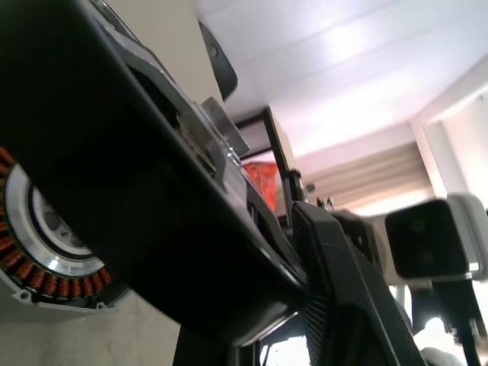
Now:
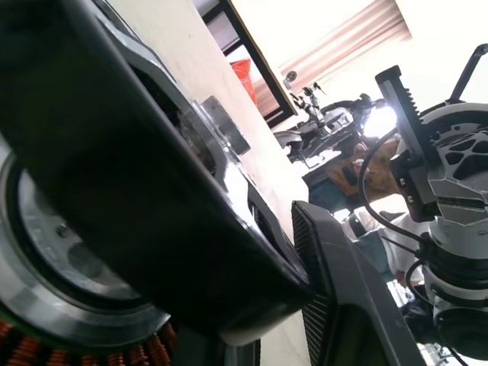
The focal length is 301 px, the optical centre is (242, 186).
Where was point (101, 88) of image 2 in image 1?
on the gripper
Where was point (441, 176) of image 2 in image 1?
hidden
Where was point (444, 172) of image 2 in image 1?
hidden
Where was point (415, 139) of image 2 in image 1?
hidden
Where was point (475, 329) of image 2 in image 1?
out of view
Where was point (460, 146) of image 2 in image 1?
hidden
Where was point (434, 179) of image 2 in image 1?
hidden
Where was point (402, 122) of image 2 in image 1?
hidden
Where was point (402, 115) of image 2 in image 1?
hidden
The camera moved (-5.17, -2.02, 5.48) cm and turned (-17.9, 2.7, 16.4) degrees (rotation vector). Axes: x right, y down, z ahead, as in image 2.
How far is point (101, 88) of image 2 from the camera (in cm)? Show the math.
Same point in image 1: it moves with the camera, so can't triangulate
Depth by eye ≈ 4.2 cm
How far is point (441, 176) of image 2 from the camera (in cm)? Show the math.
Same point in image 1: hidden, so can't triangulate
Depth by eye ≈ 14.0 cm
